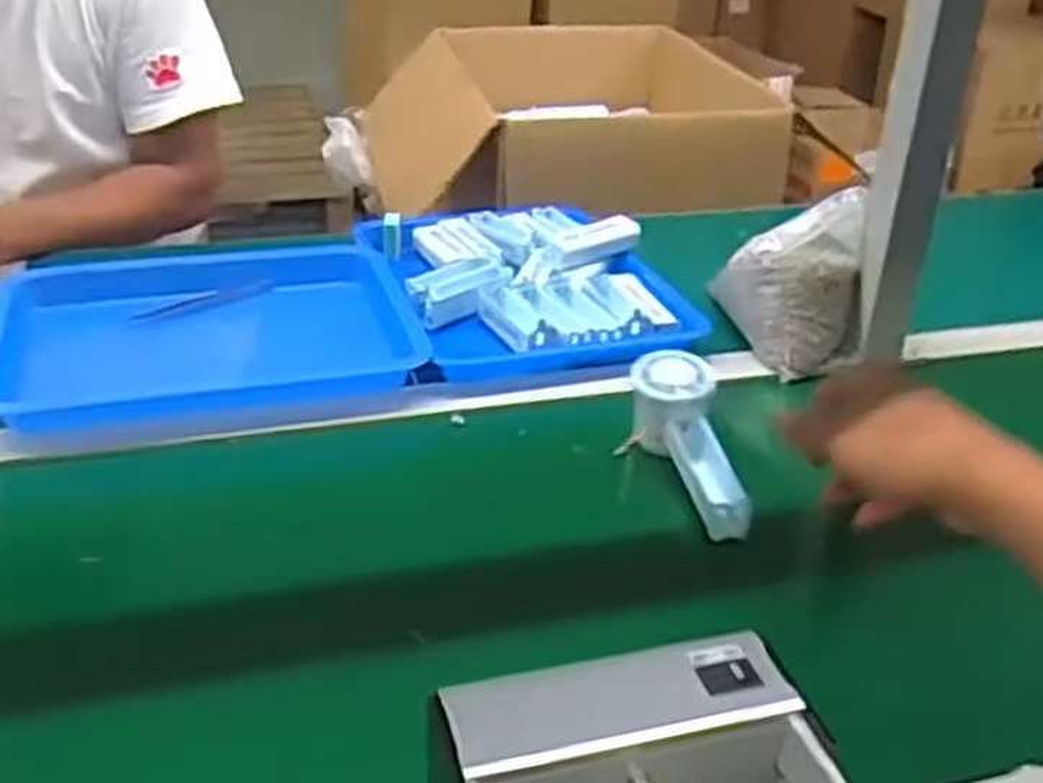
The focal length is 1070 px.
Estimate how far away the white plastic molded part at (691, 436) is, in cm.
75.3
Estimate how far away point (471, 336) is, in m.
0.972
